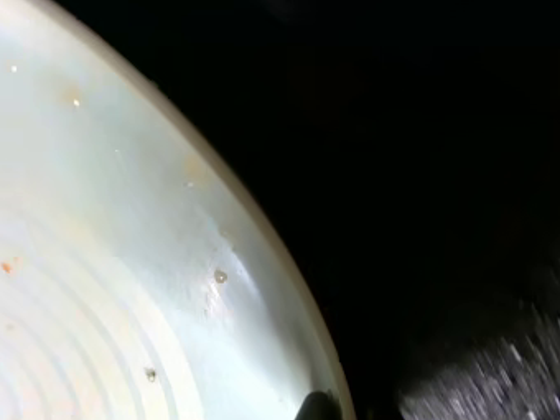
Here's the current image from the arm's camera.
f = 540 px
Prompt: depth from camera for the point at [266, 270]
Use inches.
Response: 3.7 in

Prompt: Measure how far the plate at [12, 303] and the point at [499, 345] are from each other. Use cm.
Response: 9.6 cm

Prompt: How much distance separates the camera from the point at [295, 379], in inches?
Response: 3.9 in

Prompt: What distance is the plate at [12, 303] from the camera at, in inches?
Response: 4.5 in

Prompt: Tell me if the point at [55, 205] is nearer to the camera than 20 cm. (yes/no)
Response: Yes

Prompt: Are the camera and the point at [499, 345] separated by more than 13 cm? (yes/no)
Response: No

